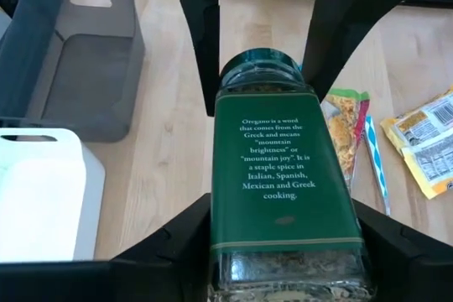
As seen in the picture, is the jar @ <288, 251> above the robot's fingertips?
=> no
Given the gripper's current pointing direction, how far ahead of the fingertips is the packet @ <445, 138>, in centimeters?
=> 24.9 centimeters
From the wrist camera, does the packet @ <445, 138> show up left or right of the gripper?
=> right
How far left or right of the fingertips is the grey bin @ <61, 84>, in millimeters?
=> left: 276 millimeters
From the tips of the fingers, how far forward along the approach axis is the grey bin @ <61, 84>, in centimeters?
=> 30.1 centimeters
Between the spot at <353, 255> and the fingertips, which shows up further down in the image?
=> the spot at <353, 255>
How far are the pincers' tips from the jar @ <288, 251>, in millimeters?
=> 40 millimeters
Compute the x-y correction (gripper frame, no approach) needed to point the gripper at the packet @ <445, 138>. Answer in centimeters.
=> right: 25.6 centimeters, down: 4.8 centimeters
